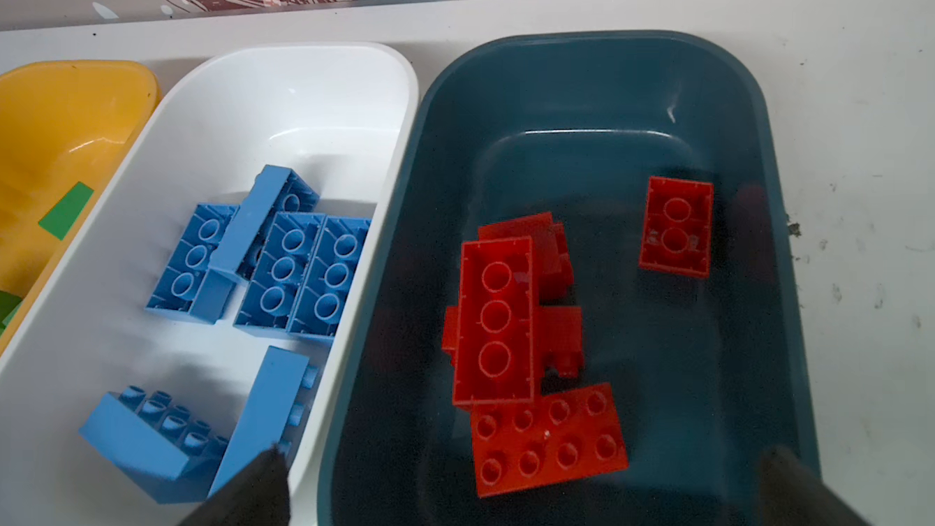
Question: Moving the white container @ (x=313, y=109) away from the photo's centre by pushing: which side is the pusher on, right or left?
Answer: right

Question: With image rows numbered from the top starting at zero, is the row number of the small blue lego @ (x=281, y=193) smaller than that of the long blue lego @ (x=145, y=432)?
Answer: yes

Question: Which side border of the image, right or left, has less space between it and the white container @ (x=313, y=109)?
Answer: left

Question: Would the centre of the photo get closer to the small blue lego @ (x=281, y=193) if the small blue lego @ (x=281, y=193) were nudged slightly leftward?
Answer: no

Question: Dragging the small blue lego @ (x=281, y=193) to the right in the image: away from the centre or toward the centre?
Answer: toward the centre

